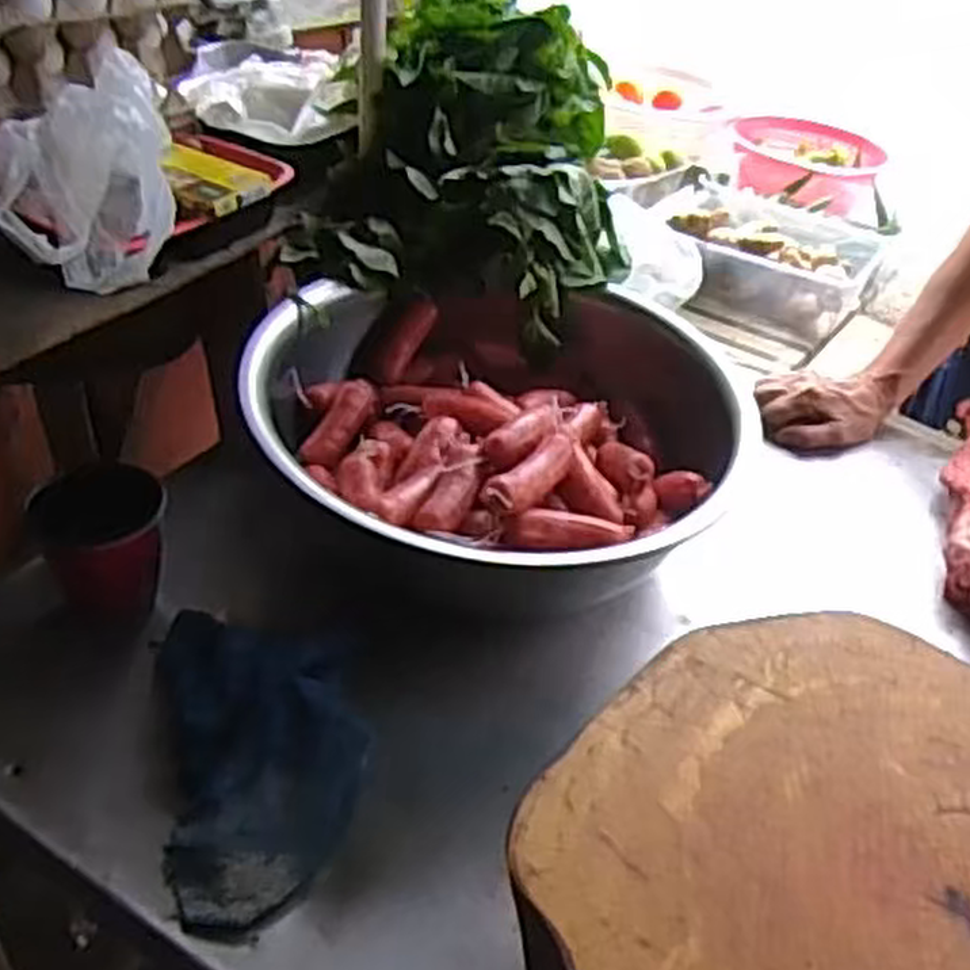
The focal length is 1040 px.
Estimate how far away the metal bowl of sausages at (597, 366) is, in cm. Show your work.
Edges: (238, 414), (747, 430)
Physical size ≈ 39.5 cm
Size in pixels = √((747 − 238)² + (430 − 414)²) = 509 px
Distance = focal length × physical size ÷ size in pixels = 1040 × 39.5 ÷ 509 = 80.7 cm
